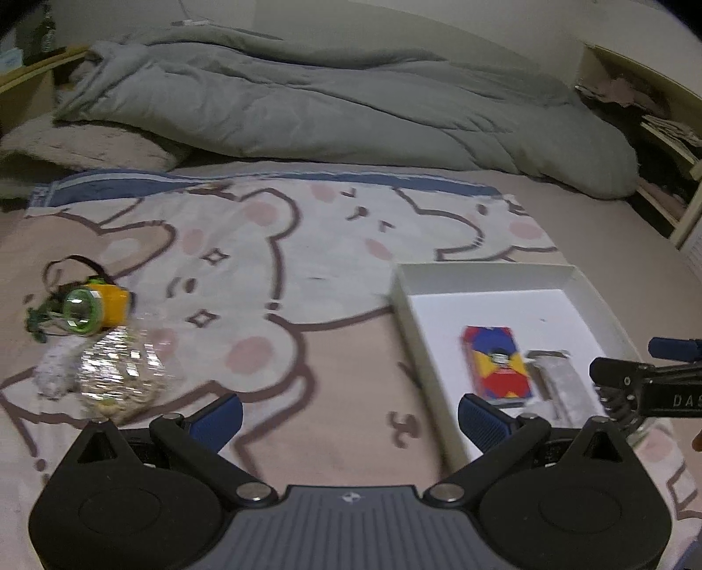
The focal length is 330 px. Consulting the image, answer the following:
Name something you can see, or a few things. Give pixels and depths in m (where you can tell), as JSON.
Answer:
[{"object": "white box", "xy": [486, 274], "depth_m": 0.392}, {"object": "clear bag", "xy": [120, 379]}]

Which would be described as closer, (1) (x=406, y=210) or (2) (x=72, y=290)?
(2) (x=72, y=290)

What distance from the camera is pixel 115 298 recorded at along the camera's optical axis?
29.1 centimetres

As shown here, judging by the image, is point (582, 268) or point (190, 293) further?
point (582, 268)

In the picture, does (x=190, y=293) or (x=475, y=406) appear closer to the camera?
(x=475, y=406)

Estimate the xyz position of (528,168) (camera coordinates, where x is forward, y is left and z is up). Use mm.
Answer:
(754, -507, 428)

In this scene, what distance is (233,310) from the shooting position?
341 millimetres

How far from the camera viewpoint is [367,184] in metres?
0.499

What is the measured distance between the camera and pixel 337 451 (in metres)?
0.255

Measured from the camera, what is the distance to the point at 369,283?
396 millimetres

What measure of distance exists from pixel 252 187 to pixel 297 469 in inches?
15.88

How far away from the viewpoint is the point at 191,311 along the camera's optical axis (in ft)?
1.096

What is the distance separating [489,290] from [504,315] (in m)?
0.043

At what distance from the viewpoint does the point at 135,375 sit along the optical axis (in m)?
0.243

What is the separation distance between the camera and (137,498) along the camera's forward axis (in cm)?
5.0

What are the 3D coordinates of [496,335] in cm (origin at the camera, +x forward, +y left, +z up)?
(33.7, -16.2, -1.8)

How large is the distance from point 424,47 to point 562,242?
0.832 metres

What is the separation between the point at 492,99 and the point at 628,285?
2.212 feet
